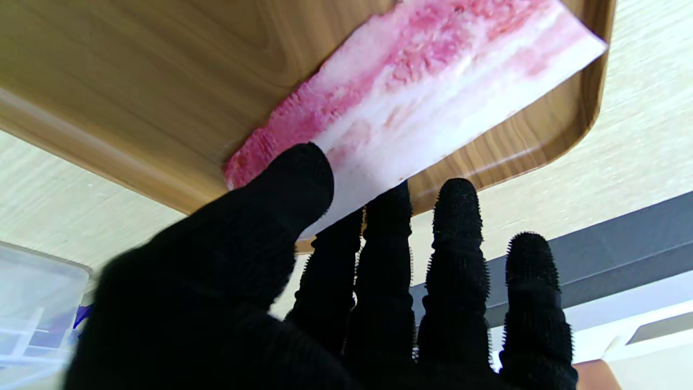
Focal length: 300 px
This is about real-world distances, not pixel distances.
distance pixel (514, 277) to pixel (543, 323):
18 millimetres
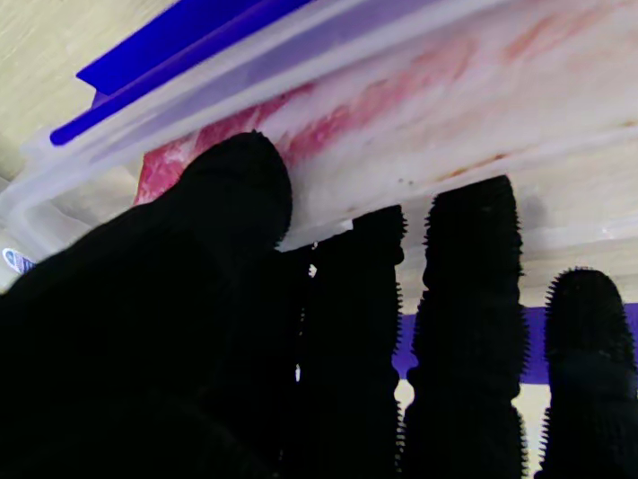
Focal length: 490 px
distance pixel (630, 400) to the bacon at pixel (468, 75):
80 millimetres
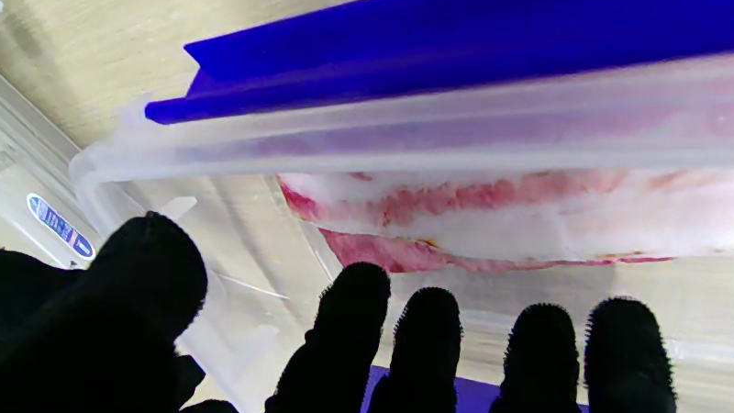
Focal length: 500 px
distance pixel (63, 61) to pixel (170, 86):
61 millimetres
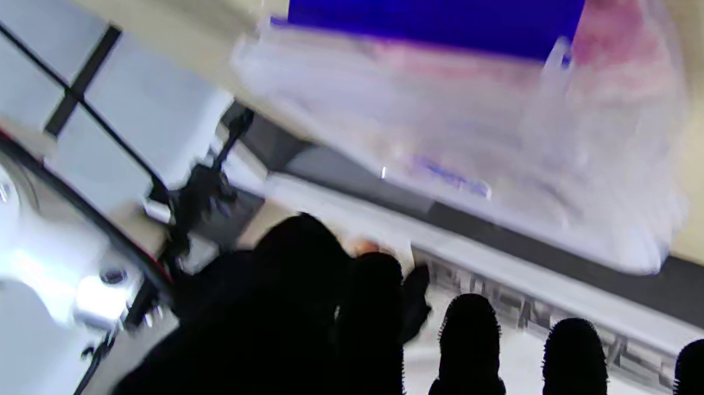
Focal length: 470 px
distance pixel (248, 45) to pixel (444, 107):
123 millimetres
